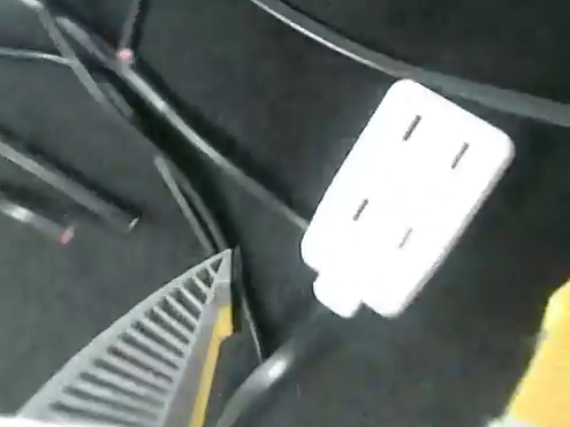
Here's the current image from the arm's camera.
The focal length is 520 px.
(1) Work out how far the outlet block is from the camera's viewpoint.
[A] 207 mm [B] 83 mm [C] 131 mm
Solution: C
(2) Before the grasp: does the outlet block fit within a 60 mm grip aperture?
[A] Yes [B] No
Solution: A
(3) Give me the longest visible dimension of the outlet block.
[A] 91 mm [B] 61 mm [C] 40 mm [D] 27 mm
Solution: B
